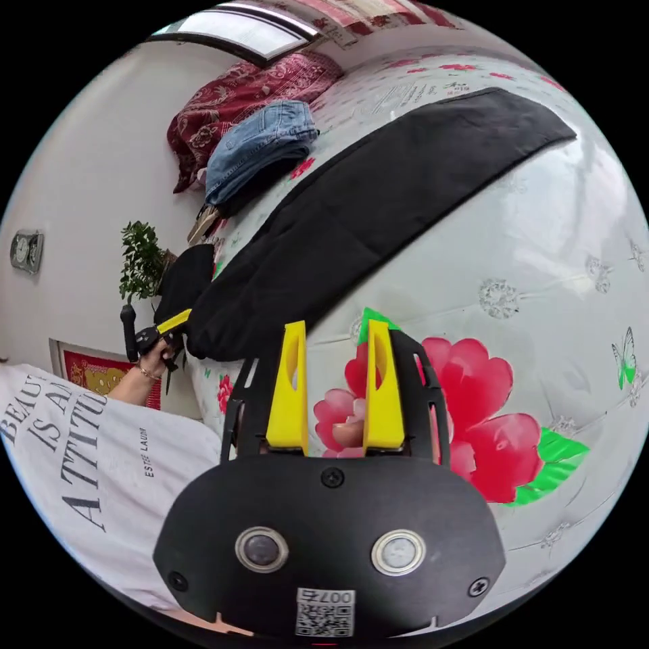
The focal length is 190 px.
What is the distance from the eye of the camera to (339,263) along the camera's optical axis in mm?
209

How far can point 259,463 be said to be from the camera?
4.7 centimetres

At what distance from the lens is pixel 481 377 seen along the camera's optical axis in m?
0.117

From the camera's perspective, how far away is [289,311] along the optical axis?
232 millimetres

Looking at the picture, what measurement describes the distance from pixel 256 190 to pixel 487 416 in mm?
746

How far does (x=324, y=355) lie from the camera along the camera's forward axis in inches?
8.63

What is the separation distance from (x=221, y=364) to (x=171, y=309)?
415 mm

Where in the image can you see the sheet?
(527, 270)

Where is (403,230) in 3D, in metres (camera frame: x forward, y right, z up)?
(0.178, 0.082, 0.107)

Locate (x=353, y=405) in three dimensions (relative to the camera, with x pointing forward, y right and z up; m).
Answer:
(0.183, 0.027, -0.074)

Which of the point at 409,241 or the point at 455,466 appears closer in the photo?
the point at 455,466

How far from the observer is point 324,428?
0.198 m

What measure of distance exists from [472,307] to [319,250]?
6.97 inches

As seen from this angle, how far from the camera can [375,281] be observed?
7.75 inches

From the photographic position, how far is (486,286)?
125mm

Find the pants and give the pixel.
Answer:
[378,196]

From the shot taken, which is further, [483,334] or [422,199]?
[422,199]

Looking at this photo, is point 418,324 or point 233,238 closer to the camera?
point 418,324

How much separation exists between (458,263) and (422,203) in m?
0.081
